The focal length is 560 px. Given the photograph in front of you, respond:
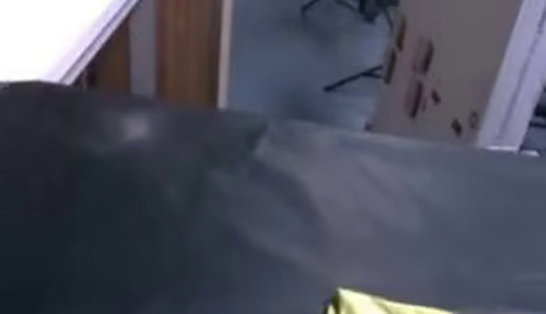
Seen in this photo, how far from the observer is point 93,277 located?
29.9 cm

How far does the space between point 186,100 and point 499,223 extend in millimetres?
768

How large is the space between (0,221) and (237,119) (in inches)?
7.62

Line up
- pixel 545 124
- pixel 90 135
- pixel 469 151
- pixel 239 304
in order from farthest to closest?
pixel 545 124 → pixel 469 151 → pixel 90 135 → pixel 239 304

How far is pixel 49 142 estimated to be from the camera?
1.310 feet

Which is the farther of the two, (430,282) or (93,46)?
(93,46)

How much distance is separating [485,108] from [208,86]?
0.57 meters

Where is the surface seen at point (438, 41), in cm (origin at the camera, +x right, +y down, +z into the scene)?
(42.1, -29.1, 139.1)

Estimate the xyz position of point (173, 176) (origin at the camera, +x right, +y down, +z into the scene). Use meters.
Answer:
(-0.066, 0.014, 0.383)

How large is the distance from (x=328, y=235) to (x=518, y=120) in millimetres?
932

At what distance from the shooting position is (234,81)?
2.35m

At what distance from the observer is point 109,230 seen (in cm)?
33.2

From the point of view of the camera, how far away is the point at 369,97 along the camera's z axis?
2.41 m

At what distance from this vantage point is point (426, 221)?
1.225 ft

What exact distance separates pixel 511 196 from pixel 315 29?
2.66 metres

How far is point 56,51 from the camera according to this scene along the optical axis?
55.7 centimetres

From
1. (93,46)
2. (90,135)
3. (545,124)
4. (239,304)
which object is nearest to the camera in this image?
(239,304)

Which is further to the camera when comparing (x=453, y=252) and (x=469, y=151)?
(x=469, y=151)

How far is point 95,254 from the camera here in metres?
0.31

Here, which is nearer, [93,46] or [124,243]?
[124,243]

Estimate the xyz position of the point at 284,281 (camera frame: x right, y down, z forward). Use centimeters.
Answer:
(0.7, 7.1, 31.3)

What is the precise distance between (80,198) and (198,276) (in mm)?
97

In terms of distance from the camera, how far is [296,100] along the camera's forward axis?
228.6 centimetres
